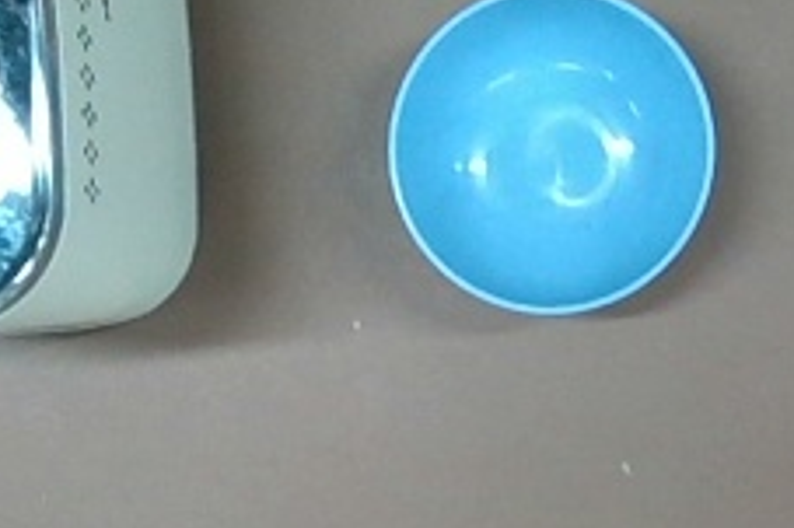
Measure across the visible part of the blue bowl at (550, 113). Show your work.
Actual span ≈ 13.6 cm
Edges: (390, 148), (711, 148)
Apparent span = 711 - 390 = 321 px
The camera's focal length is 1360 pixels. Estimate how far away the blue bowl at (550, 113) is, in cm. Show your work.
Depth = focal length · actual span / apparent span = 1360 · 13.6 / 321 = 57.6 cm
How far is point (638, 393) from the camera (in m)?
0.625
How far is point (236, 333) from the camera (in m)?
0.628
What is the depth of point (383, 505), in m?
0.633
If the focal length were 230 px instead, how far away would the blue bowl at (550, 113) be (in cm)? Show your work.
Depth = focal length · actual span / apparent span = 230 · 13.6 / 321 = 9.7 cm
